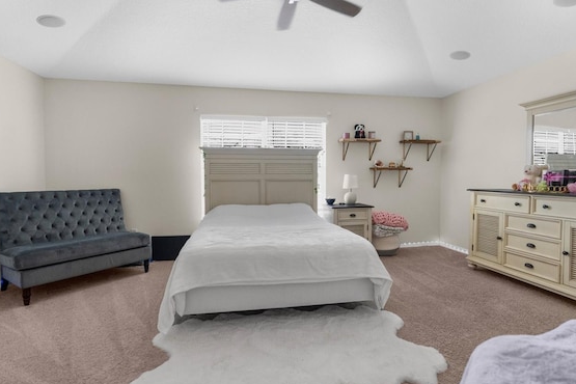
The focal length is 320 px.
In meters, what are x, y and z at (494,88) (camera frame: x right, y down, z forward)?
(2.86, -1.44, 4.39)

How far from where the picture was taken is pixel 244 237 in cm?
292

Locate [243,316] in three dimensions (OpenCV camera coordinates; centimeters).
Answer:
(-38, 105, 269)

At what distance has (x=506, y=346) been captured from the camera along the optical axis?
85 cm

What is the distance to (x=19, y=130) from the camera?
3.83 metres

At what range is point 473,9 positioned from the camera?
3.07 meters

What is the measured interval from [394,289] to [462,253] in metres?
2.13

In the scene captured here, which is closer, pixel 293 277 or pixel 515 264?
pixel 293 277

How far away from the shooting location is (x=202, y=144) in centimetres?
477

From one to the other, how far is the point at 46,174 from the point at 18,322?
8.03ft

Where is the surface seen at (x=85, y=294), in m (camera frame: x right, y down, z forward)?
(-2.08, 1.05, 3.27)

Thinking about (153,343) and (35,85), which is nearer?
(153,343)

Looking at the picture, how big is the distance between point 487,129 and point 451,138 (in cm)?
68

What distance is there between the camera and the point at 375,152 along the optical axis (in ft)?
17.2

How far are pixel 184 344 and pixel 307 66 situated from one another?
3.49 meters

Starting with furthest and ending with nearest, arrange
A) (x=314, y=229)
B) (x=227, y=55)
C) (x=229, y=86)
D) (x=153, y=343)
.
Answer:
(x=229, y=86)
(x=227, y=55)
(x=314, y=229)
(x=153, y=343)

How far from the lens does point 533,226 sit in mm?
3278

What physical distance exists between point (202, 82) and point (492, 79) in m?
4.09

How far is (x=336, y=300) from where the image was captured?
2.60m

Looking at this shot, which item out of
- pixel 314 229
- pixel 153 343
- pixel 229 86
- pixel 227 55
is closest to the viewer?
pixel 153 343

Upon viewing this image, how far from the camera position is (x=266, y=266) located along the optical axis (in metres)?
2.49

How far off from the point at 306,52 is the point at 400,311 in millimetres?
3061

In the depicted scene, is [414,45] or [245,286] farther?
[414,45]
